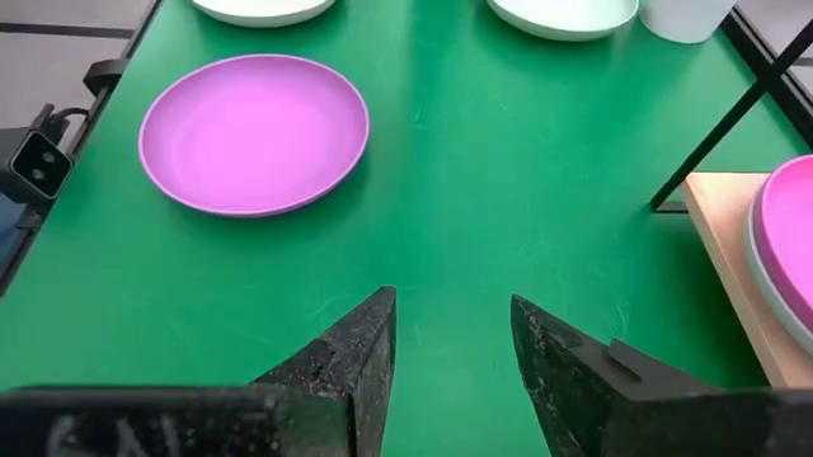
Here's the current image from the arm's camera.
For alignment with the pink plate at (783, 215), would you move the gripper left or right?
right
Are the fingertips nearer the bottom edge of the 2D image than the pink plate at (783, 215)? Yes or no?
yes
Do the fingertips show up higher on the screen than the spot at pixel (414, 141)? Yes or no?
no
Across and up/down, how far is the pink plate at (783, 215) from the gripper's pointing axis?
23.2 centimetres to the right, 2.8 centimetres down
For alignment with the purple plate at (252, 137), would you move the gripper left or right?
left
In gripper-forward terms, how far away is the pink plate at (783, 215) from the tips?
15.5 centimetres
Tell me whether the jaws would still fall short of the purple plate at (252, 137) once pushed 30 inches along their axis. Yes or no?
no
